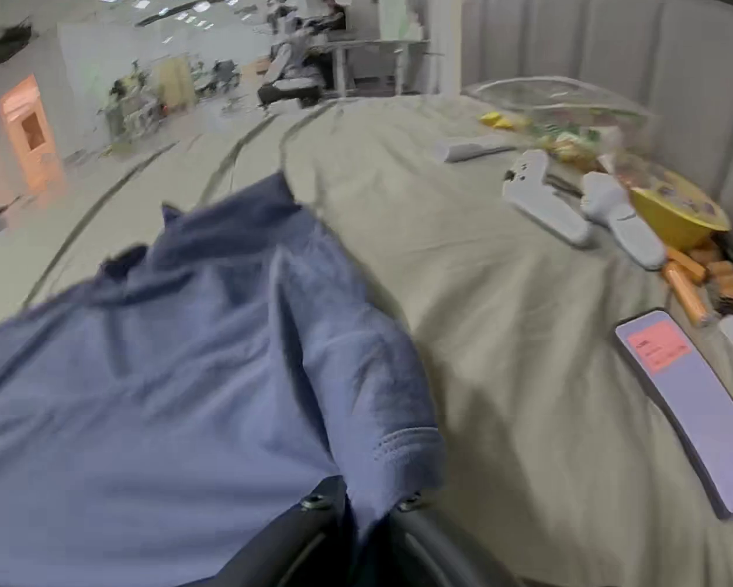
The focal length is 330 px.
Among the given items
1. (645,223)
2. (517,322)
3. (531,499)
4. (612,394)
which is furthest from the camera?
(645,223)

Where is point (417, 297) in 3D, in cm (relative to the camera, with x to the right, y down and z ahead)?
(3.5, 0.2, 22.9)

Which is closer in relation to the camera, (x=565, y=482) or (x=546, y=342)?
(x=565, y=482)

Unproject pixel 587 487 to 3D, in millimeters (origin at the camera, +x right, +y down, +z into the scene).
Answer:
(113, 93, 123)

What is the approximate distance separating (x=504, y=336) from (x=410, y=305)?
0.065m

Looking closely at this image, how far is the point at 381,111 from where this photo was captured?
2.257 feet

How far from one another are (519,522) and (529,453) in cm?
3.7

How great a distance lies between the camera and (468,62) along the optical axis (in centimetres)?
75.2

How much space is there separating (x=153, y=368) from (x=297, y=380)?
103mm

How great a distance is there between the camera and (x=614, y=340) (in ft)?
0.627

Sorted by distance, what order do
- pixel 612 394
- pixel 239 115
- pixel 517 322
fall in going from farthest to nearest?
pixel 239 115, pixel 517 322, pixel 612 394

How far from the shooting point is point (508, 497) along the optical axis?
0.127 metres

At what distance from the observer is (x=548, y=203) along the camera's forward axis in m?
0.292

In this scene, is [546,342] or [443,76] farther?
[443,76]

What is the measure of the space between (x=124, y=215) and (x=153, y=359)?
0.352 meters

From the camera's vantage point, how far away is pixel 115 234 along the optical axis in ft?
1.179

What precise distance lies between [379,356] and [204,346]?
0.384ft

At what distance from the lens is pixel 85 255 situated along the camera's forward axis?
13.10 inches

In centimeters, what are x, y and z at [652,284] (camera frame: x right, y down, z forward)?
(26.4, -1.9, 23.4)

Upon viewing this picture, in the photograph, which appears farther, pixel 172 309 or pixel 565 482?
pixel 172 309

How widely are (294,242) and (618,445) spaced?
0.270 m

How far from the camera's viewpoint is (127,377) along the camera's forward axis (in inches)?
6.92

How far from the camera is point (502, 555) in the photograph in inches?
4.20
